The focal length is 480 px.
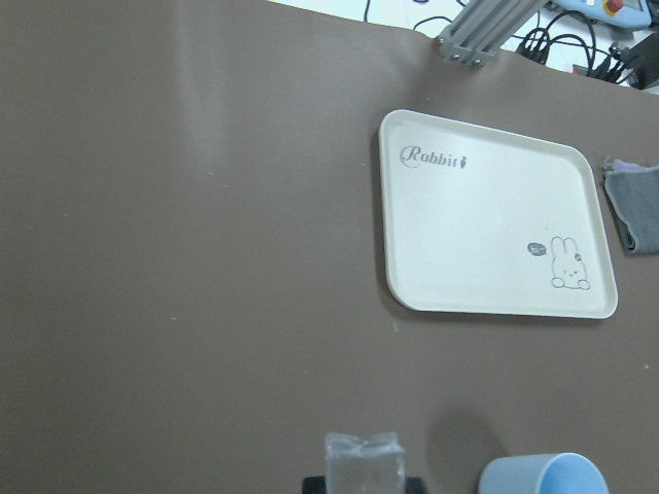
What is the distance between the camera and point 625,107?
2.328 feet

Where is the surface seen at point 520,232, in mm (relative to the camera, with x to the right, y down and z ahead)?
(218, -20, 549)

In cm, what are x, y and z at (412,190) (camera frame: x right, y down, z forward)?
(8.7, -6.2, 50.6)

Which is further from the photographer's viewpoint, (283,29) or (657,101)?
(657,101)

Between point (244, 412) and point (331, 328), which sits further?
point (331, 328)

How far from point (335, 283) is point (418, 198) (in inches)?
5.49

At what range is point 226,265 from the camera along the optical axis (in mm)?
408

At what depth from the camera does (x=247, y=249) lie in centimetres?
41.9

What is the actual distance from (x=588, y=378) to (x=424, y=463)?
22.9cm

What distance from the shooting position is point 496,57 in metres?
0.626

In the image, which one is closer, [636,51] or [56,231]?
[56,231]

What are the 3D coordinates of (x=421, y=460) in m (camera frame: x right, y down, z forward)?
(0.081, 0.186, 0.422)

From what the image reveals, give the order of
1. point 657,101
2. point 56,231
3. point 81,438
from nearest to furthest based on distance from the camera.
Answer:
point 81,438 < point 56,231 < point 657,101

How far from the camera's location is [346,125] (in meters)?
0.501

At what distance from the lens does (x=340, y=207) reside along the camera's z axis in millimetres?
468

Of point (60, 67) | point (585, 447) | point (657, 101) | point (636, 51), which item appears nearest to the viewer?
point (60, 67)

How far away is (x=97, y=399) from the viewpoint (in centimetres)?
34.2

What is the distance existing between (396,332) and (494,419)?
130 millimetres

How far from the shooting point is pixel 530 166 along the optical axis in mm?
588

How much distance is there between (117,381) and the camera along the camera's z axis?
0.351 metres

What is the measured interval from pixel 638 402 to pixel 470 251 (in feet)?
0.874

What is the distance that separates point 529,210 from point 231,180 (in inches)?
13.83

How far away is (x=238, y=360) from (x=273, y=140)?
0.689 ft
